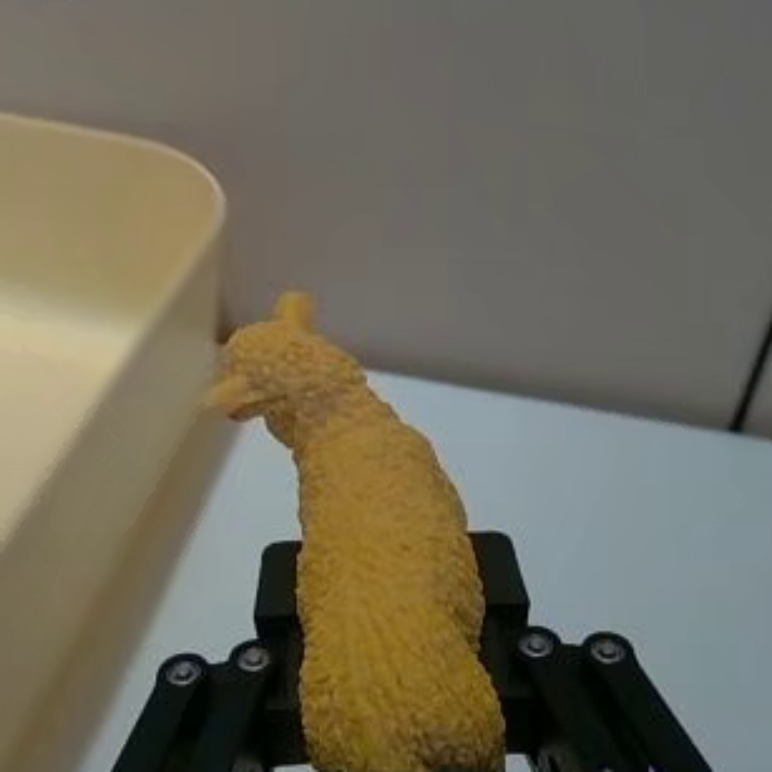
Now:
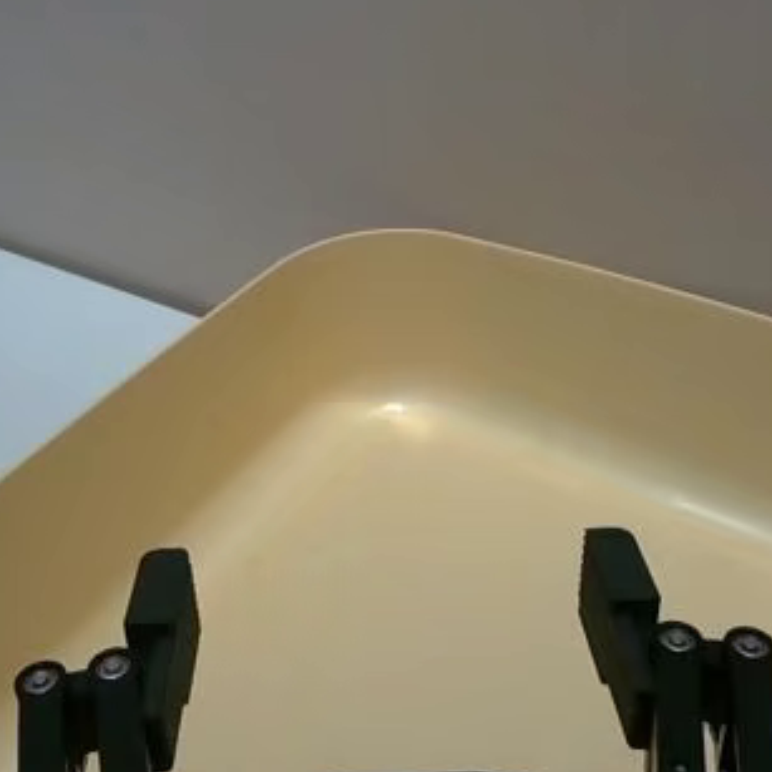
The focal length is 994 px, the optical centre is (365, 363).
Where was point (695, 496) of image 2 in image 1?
[30, 314]
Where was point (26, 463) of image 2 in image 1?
out of view
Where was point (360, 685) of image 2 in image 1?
out of view
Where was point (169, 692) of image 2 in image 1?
on the gripper
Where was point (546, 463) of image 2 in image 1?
out of view
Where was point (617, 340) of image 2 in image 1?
out of view
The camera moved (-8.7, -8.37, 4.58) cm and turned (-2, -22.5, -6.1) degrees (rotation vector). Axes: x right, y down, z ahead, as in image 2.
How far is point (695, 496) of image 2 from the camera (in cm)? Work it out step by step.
Match in image 1: (30, 314)
Lens distortion: small
Without the rotation = (30, 314) rotated by (2, 22.5, 6.1) degrees = (440, 269)
Shift in x = 440 - 695 = -255 px
Pixels from centre = 440 - 365 = 75 px
Depth = (focal length * move right - pixels from centre * move ahead) / shift = (994 * (-8.7) - 75 * 4.58) / (-255) = (-8647.8 - 343.5) / (-255) = -8991.3 / (-255) = 35.3 cm
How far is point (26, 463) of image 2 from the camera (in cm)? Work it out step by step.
Match in image 1: out of view, so can't triangulate
Depth: about 29.0 cm
